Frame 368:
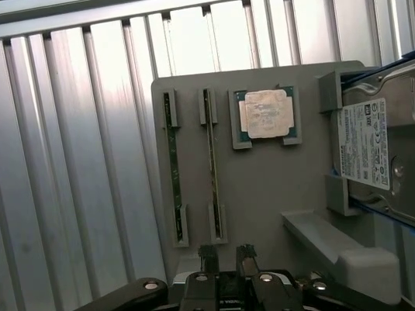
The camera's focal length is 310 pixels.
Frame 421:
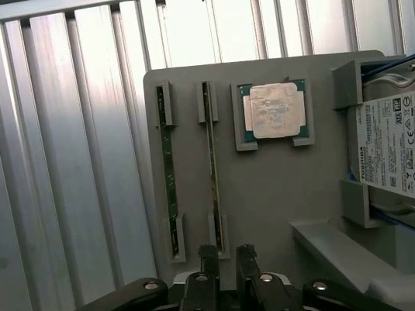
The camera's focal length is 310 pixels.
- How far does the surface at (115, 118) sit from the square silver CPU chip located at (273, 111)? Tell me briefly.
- About 136mm.
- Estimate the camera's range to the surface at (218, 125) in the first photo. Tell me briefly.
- Approximately 294mm.
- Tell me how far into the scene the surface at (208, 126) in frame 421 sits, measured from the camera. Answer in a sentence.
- The depth is 244mm.
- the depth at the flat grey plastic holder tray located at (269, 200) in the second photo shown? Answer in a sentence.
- It's about 264mm away.
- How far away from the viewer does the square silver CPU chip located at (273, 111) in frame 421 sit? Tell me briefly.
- Close to 246mm.
